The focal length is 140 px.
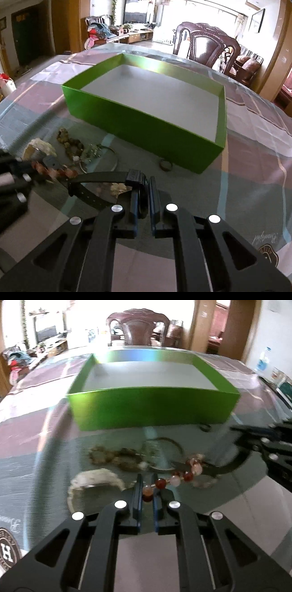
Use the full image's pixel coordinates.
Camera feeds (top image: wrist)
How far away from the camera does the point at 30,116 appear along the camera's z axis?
0.793 feet

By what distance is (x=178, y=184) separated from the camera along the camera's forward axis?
19.5cm

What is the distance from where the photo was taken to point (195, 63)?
53.4 cm

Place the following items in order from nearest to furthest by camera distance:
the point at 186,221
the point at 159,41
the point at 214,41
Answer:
the point at 186,221 < the point at 214,41 < the point at 159,41

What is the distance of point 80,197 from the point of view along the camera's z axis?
4.57 inches

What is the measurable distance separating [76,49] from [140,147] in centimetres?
350.4

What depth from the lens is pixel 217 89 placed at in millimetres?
275

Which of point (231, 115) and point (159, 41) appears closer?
point (231, 115)

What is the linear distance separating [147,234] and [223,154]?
0.645 ft

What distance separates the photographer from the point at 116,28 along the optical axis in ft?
7.62

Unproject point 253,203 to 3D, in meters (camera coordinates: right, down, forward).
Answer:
(0.198, 0.105, 0.179)

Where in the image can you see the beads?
[61,172]

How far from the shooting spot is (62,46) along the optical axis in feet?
8.06

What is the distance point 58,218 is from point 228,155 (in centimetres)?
30.9

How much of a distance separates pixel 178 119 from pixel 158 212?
0.728 feet

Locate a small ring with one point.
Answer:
(165, 165)

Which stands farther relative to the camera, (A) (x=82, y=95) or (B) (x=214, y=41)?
(B) (x=214, y=41)

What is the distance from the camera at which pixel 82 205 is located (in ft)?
0.53

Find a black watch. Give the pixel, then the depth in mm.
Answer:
[138,177], 104 mm

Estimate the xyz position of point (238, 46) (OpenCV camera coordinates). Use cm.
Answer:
(58.7, -62.9, 55.7)
